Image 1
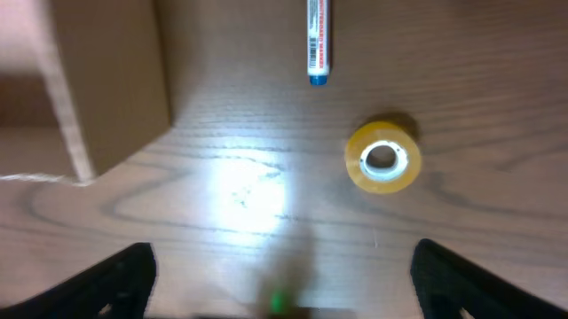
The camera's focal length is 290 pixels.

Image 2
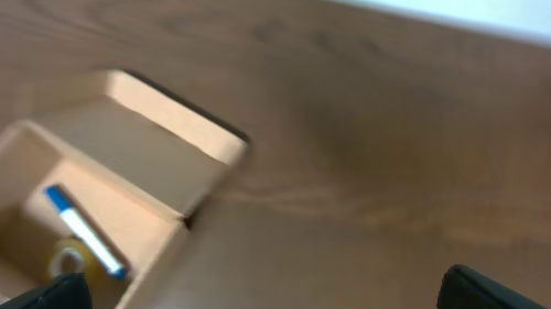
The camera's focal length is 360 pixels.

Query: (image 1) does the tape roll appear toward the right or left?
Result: Right.
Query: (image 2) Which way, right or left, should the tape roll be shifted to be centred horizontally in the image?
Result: Right.
